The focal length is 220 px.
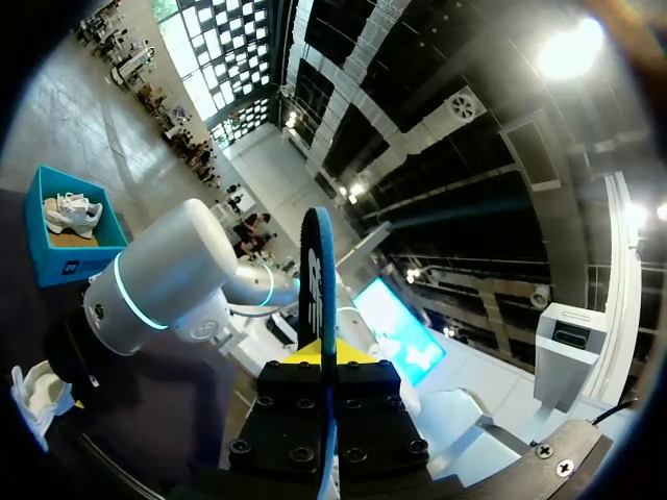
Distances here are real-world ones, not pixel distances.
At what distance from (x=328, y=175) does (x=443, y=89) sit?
6.051 metres

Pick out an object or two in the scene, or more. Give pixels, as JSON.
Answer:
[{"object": "blue shoebox", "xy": [56, 260]}]

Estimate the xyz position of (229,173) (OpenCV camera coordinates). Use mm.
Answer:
(-3956, -3174, 7501)

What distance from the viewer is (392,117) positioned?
4590 millimetres

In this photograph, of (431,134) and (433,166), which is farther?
(433,166)

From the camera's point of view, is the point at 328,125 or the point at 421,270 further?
the point at 421,270

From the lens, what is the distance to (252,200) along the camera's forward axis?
758.9 centimetres

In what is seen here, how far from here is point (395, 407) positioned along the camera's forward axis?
2.51 inches

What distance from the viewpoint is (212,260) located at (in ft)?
0.563

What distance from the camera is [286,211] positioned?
28.067 feet

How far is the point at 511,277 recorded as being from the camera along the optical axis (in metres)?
4.284

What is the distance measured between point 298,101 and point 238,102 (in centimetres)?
255.6

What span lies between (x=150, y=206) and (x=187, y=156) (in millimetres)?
5014

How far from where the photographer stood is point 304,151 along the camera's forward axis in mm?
8722

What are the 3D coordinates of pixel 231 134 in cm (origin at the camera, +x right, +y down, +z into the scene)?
(-431.4, -519.8, 780.3)

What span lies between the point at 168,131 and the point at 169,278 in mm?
8563

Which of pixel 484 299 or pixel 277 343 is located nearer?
pixel 277 343

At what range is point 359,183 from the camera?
754.6cm
